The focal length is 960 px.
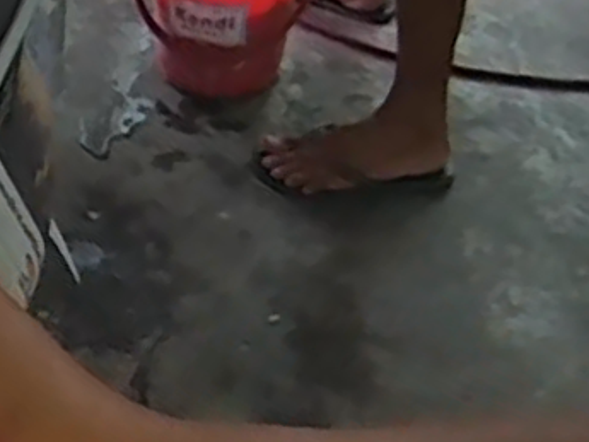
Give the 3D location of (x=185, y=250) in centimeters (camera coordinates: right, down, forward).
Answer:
(-14.3, 3.8, 125.1)

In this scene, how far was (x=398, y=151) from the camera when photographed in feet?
4.49

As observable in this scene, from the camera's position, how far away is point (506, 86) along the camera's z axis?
62.60 inches

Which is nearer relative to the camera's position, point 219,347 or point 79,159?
point 219,347

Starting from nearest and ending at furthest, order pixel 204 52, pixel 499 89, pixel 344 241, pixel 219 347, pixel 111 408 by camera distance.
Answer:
pixel 111 408 → pixel 219 347 → pixel 344 241 → pixel 204 52 → pixel 499 89

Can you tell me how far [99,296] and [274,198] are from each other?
0.30 m

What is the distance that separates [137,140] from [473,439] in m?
1.13

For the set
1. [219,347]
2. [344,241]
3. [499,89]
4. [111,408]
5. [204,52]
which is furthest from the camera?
[499,89]

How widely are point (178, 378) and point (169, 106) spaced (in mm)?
518

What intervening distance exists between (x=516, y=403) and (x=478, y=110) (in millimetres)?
542

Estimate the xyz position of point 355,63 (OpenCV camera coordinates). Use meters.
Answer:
(0.091, -0.250, 1.595)

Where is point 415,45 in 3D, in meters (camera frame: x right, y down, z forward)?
(0.168, -0.256, 1.475)

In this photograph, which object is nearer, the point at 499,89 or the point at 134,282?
the point at 134,282

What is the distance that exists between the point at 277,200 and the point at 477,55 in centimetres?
50.9

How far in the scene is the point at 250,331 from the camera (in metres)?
1.16

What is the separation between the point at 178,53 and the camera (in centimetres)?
147.2

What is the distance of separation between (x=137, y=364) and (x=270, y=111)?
1.800 feet

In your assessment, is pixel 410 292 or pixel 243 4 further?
pixel 243 4

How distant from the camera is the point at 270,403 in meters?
1.12

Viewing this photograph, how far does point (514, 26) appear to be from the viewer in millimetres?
1733

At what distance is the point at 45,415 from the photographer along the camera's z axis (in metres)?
0.22

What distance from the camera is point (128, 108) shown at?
1472 millimetres

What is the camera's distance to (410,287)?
122.7cm
